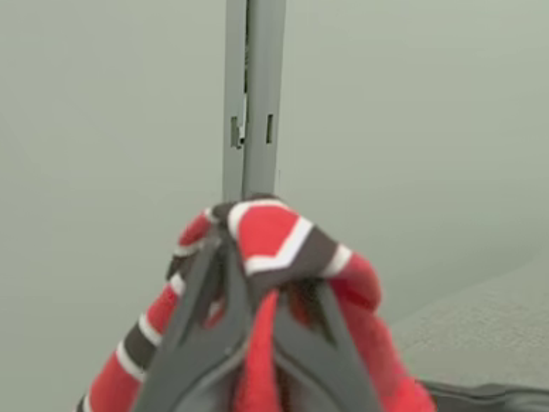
Looking through the camera, the surface at (207, 135) is about seven hundred fifty-seven millimetres away.
The z-distance from the camera to the surface at (494, 203) is one thousand two hundred twelve millimetres.
From the lens, the surface at (457, 283) is about one thousand one hundred ninety-six millimetres away.
The distance between the lens and the surface at (528, 105) is one thousand one hundred ninety-six millimetres.
As far as I can tell, the surface at (423, 183) is one thousand fifty-seven millimetres from the camera.
In this image, the depth of the surface at (394, 119) is roughly nine hundred sixty-nine millimetres.
The camera sees the surface at (336, 106) at a depth of eight hundred eighty-four millimetres.
